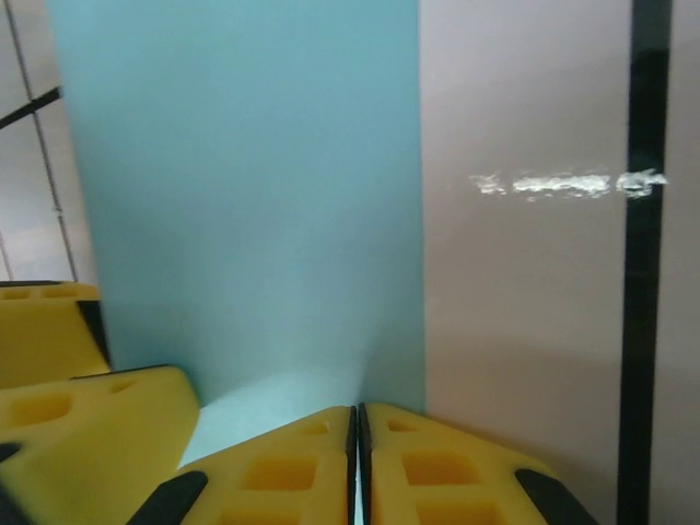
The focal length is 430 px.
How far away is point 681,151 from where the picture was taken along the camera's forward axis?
0.166 ft

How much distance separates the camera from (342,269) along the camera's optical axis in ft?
0.275

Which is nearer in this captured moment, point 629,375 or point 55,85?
point 629,375

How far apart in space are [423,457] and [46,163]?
0.607 ft

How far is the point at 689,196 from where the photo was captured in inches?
2.01

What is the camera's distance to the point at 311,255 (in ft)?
0.286

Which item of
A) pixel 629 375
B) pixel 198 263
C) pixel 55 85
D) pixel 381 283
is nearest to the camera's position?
pixel 629 375

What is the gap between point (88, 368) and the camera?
0.138 meters

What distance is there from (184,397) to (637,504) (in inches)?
3.60

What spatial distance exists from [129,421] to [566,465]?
8.1cm

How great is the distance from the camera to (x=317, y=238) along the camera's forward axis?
0.085 meters

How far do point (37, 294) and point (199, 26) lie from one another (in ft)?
0.337

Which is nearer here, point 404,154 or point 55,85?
point 404,154

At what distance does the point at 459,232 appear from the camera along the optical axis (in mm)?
70

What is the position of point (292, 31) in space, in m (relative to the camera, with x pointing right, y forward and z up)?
(-0.010, 0.078, 0.043)

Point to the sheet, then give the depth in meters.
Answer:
(241, 197), 0.093 meters

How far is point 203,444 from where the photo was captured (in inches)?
4.80

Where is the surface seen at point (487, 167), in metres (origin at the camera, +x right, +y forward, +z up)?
(0.021, 0.065, 0.015)
